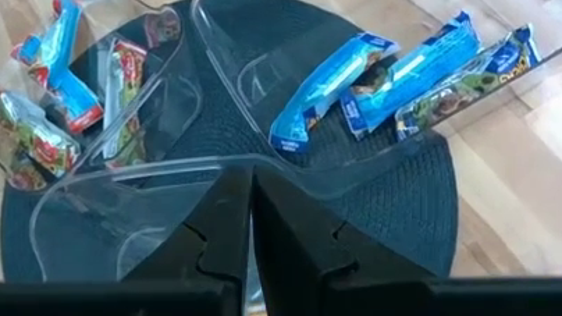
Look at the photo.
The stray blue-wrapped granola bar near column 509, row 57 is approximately 1 inch in width.
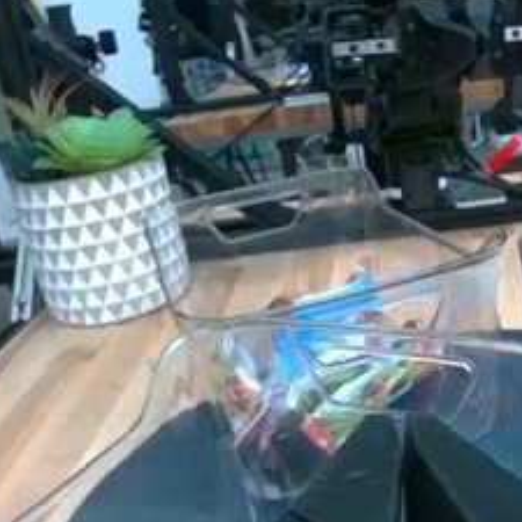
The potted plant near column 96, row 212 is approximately 5 inches in width.
